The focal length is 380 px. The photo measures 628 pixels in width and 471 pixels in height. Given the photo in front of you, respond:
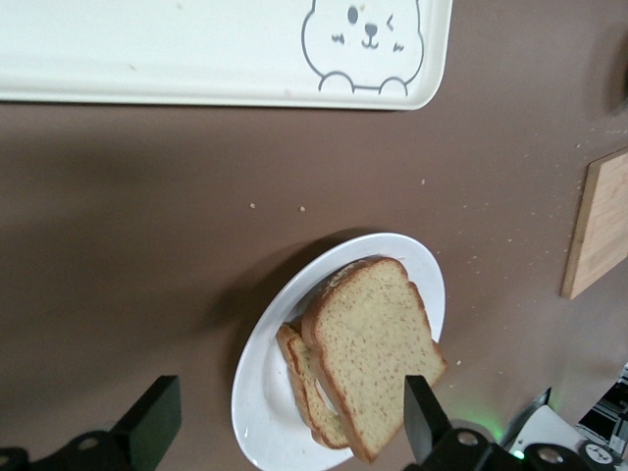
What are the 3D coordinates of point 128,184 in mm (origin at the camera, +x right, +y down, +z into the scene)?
(-105, -31, 211)

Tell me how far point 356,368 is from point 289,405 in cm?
8.9

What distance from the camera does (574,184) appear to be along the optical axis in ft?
1.826

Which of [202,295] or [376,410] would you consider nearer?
[202,295]

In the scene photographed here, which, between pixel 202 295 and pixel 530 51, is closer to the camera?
pixel 202 295

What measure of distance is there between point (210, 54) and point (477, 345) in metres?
0.490

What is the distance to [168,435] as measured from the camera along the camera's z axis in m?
0.139

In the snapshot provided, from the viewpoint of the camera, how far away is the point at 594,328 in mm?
847

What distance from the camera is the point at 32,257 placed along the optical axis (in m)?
0.195

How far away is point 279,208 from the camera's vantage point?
273mm

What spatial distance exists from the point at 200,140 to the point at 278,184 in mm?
62

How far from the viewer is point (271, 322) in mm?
271

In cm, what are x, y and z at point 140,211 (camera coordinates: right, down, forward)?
(-10.2, -1.6, 21.9)

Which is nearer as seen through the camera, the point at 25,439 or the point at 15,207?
the point at 15,207

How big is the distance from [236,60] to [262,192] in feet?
0.274

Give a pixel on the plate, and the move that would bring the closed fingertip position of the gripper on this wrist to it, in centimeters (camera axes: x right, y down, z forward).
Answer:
(265,393), offset (-3.2, 6.3, 14.3)

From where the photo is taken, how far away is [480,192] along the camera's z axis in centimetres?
41.7

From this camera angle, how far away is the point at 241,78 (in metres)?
0.227
